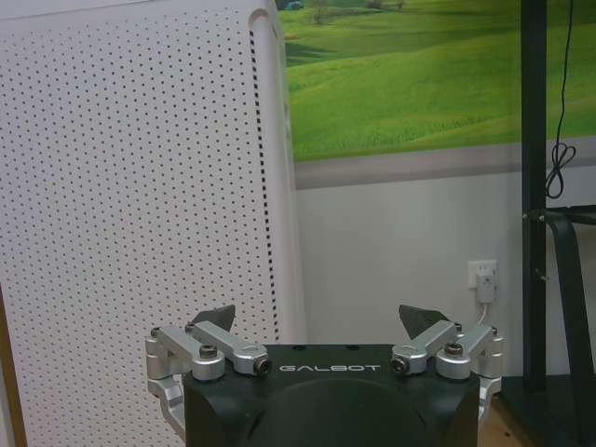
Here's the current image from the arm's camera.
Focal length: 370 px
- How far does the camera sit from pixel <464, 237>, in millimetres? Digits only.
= 1114
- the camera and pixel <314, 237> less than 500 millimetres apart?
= No.
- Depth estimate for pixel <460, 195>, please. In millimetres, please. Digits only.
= 1098
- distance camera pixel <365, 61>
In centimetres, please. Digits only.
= 108
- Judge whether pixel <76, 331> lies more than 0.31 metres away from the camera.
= Yes.
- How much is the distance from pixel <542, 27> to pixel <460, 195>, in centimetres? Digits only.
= 46
